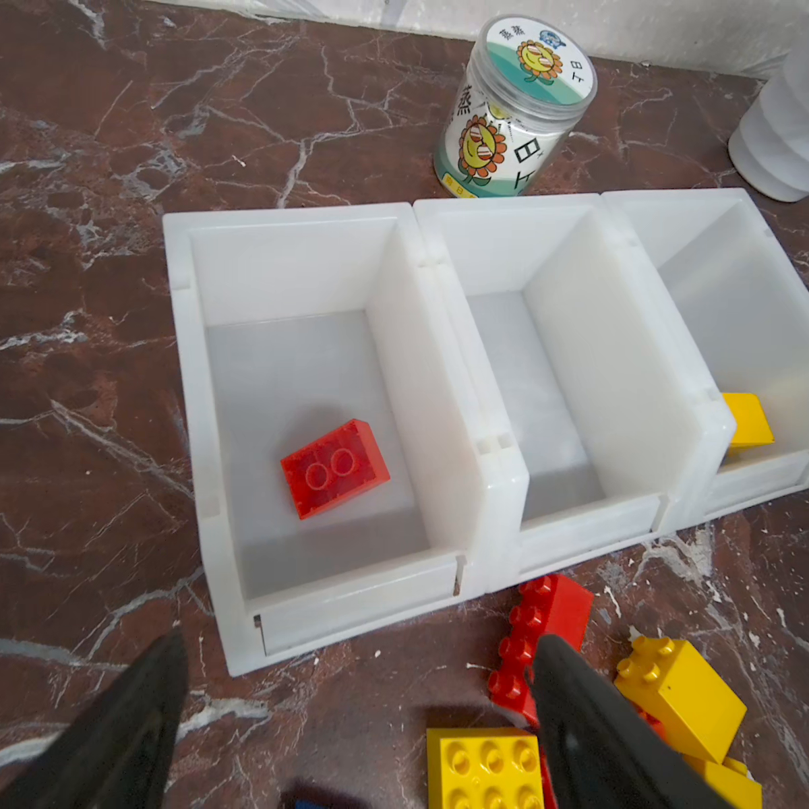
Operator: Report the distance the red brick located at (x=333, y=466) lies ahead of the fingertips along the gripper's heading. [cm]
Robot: I'd say 13.2 cm.
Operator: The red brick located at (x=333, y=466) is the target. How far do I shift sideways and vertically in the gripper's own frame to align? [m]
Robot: Shift 0.010 m to the left and 0.044 m down.
